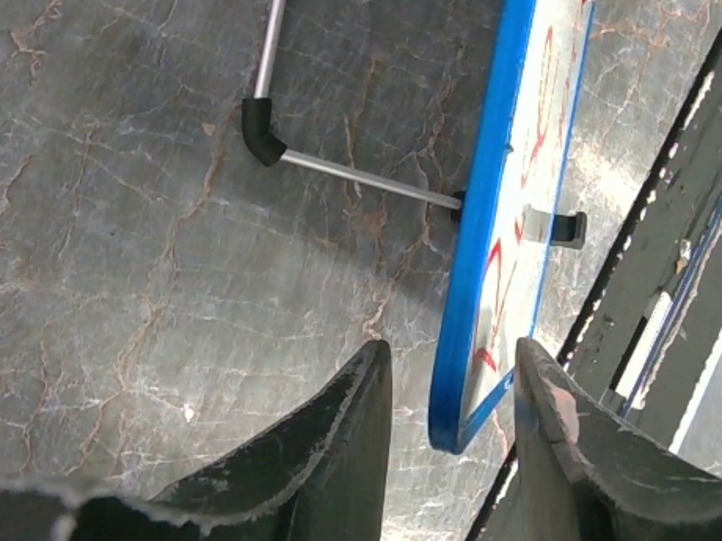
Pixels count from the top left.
**Depth to pixel (164, 138), please.**
0.251 metres.

**Camera-to-pixel (281, 60) range?**
0.268 metres.

**Find out if pixel (286, 16) is farther than 0.1 metres from the camera**
Yes.

**Depth check: which is nearer the camera, pixel (344, 342) or pixel (0, 168)?**
Pixel (0, 168).

**Find the depth of pixel (278, 317).**
0.279 metres.

**Estimate depth: pixel (284, 179).**
0.273 metres.

**Tell me the distance between pixel (164, 138) and pixel (344, 342).**
0.108 metres.

